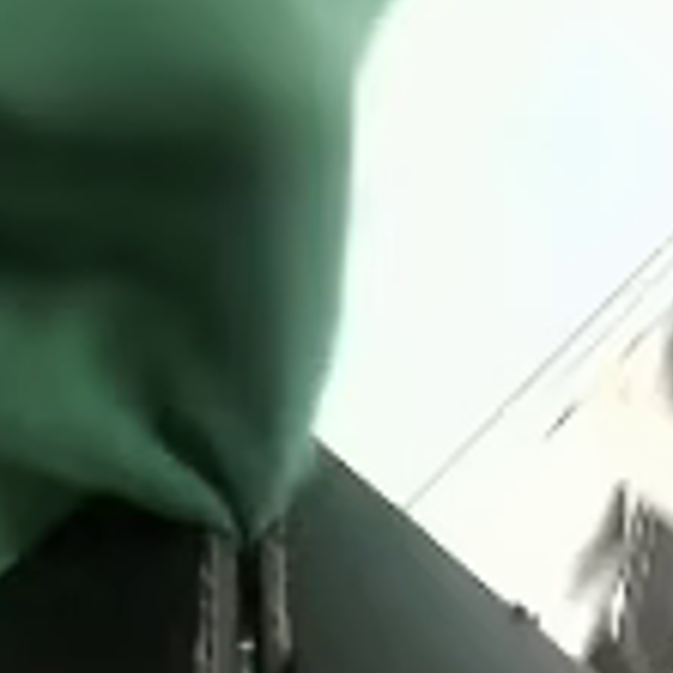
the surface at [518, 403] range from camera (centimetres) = 52.1
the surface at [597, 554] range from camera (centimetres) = 64.5
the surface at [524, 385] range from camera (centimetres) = 52.2
